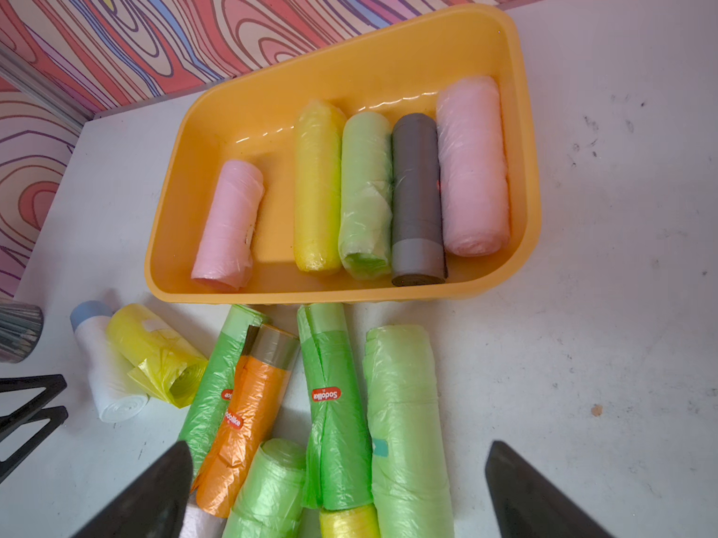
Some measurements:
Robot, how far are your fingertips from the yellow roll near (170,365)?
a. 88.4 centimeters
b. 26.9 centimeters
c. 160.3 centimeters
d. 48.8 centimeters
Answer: b
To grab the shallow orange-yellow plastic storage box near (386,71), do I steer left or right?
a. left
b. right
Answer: b
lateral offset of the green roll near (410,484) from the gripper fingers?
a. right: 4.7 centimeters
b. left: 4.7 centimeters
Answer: a
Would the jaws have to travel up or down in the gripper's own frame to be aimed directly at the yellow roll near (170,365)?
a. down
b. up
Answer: a
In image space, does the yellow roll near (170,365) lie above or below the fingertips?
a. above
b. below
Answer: a
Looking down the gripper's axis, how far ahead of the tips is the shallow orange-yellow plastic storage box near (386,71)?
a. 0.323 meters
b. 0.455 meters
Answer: a
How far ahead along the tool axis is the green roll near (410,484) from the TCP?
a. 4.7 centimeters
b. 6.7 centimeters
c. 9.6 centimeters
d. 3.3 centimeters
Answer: b
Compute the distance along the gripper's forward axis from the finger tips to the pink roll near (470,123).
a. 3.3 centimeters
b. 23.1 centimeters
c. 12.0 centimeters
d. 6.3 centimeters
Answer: b
